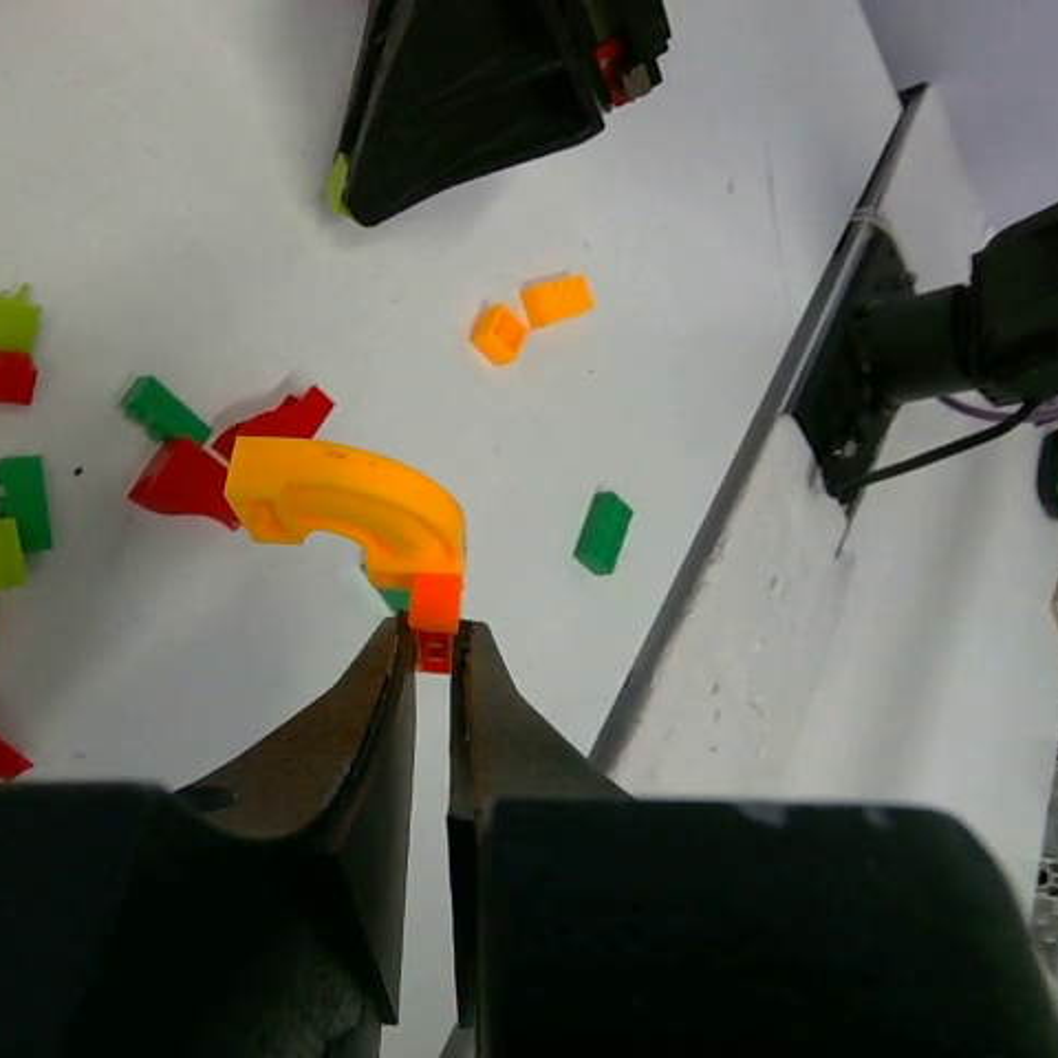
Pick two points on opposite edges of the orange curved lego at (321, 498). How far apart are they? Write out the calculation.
Real span: about 3.8 cm
Edge pixels: (232, 464), (464, 554)
Span in pixels = sqrt((464 - 232)^2 + (554 - 464)^2) = 249 px
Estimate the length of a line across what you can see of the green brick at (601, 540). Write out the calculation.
Real span: about 3.3 cm
Edge pixels: (591, 570), (616, 497)
Span in pixels = sqrt((616 - 591)^2 + (570 - 497)^2) = 77 px
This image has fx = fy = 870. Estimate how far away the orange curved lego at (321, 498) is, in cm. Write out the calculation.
Depth = focal length * real span / span in pixels = 870 * 3.8 / 249 = 13.3 cm
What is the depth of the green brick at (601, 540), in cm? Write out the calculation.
Depth = focal length * real span / span in pixels = 870 * 3.3 / 77 = 37.3 cm
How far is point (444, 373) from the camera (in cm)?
31.6
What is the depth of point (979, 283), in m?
0.453
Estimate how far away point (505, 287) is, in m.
0.341
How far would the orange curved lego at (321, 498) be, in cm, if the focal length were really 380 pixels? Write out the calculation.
Depth = focal length * real span / span in pixels = 380 * 3.8 / 249 = 5.8 cm
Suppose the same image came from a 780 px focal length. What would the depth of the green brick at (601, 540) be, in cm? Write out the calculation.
Depth = focal length * real span / span in pixels = 780 * 3.3 / 77 = 33.4 cm
